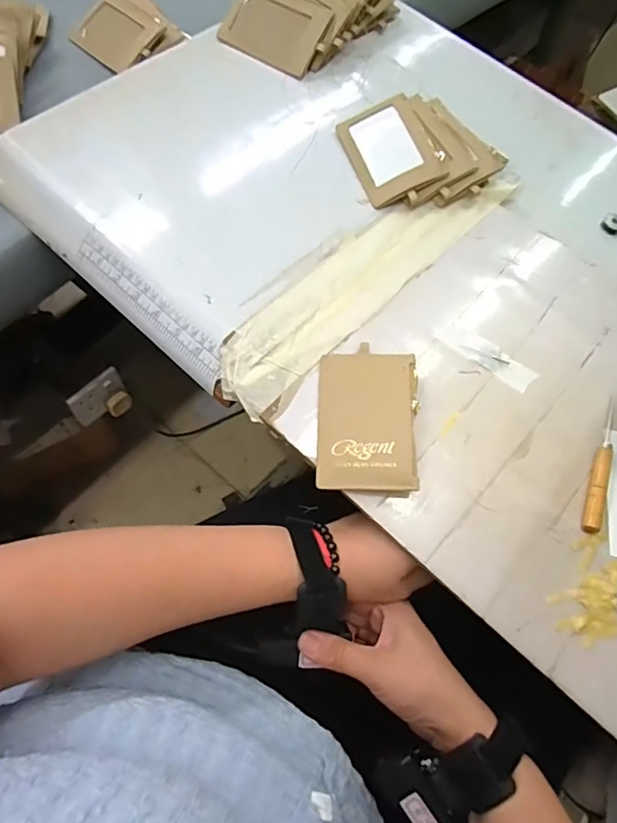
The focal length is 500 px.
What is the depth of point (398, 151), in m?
0.479
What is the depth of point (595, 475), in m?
0.376
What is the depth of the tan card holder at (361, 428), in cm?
38.4
